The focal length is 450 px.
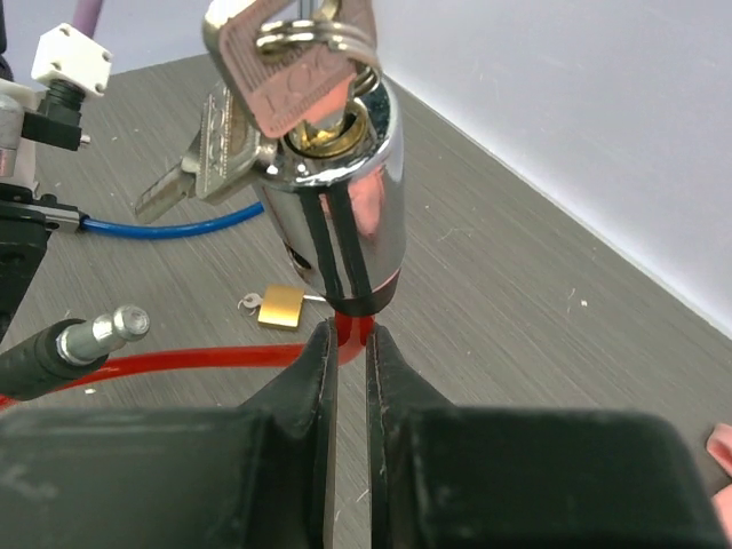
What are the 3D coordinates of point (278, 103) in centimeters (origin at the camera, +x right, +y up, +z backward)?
(-1.2, 2.6, -6.6)

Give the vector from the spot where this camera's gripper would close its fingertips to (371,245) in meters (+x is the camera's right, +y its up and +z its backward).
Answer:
(0.005, 0.025, 0.054)

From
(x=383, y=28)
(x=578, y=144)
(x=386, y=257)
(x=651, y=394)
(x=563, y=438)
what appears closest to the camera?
(x=563, y=438)

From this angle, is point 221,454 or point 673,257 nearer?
point 221,454

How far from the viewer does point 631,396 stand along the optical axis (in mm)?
449

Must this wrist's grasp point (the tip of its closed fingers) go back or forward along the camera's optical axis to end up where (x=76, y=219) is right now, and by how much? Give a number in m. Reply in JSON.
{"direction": "forward", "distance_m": 0.050}

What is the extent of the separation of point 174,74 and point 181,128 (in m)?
0.148

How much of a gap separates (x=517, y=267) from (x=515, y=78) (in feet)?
0.890

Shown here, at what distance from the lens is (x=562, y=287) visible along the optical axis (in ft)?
1.731

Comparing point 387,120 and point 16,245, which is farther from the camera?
point 16,245

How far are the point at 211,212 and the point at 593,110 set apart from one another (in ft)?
1.586

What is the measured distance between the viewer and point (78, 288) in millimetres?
462

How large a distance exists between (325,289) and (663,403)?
47.8 cm

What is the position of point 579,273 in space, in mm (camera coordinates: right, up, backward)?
(267, 7, -543)

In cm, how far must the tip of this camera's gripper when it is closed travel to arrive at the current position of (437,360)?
31.9

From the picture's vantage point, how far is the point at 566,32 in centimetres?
53.2

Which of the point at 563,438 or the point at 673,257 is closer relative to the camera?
the point at 563,438

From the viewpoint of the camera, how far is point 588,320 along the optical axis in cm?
50.1

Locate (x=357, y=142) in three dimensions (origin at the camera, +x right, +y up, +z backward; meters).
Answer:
(0.000, 0.024, -0.079)

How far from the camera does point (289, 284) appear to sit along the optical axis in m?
0.491

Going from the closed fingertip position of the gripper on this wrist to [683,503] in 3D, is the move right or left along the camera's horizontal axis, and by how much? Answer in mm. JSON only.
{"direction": "right", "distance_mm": 24}

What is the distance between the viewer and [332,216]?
8.5 centimetres

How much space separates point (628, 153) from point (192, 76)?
0.648 metres

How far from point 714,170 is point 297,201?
56.3 centimetres

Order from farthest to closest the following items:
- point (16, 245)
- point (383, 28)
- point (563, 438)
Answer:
point (383, 28), point (16, 245), point (563, 438)

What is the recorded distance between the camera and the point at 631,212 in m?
0.562

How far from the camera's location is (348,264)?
0.098m
